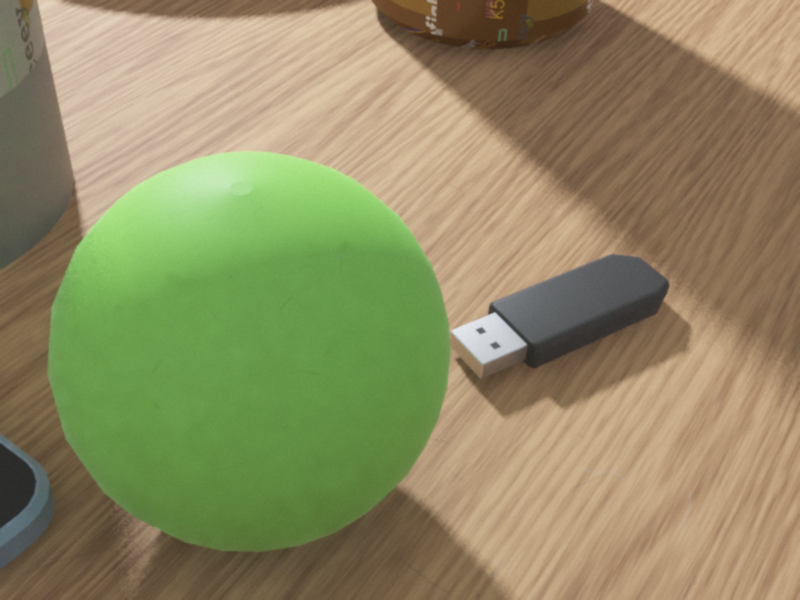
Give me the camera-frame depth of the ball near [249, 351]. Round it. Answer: About 6 in.
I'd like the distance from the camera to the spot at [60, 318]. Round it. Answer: About 6 in.
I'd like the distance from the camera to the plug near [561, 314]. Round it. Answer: About 9 in.
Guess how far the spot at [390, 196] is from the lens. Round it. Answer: About 10 in.
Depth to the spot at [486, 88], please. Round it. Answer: About 12 in.
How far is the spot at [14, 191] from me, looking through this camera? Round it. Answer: About 9 in.
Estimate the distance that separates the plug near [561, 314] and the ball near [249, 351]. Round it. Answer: About 4 in.
